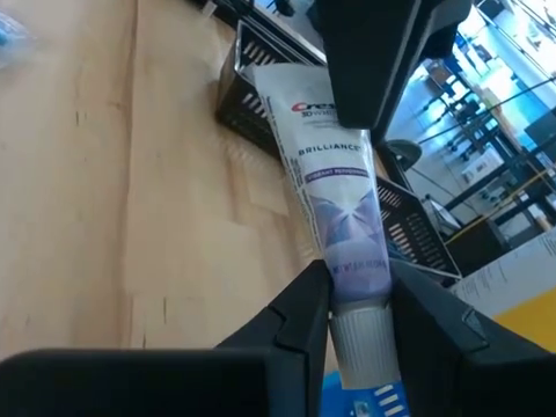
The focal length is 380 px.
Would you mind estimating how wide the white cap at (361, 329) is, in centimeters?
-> 1.4 centimeters
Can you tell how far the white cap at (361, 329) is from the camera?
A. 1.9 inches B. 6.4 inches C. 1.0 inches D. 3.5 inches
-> D
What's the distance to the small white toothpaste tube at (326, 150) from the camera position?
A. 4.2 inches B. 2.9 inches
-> A
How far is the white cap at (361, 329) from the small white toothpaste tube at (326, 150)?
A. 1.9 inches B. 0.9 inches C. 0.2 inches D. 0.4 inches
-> A
